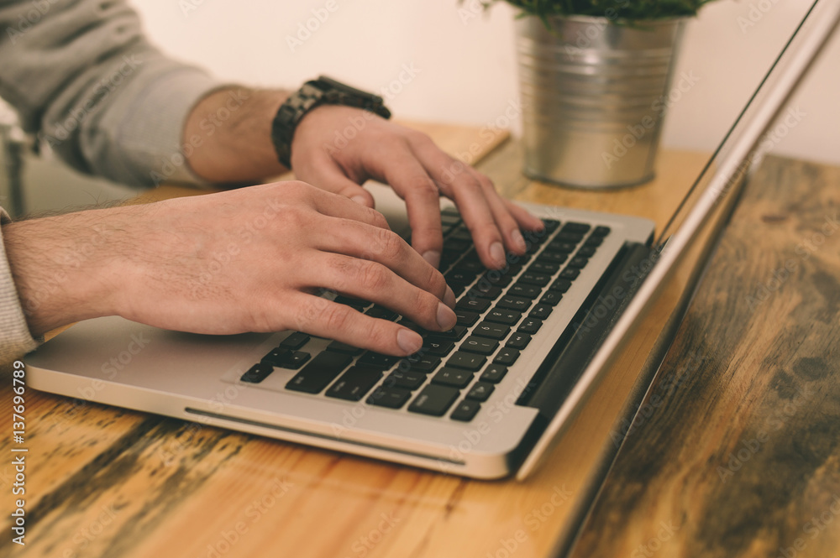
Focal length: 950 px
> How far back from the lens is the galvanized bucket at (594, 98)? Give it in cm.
75.4
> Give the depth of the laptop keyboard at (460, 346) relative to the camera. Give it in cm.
49.6
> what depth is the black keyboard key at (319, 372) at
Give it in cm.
47.5
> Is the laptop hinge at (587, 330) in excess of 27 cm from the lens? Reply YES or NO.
YES
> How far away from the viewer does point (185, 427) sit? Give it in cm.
48.0
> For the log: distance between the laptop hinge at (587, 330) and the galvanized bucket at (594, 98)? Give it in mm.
293
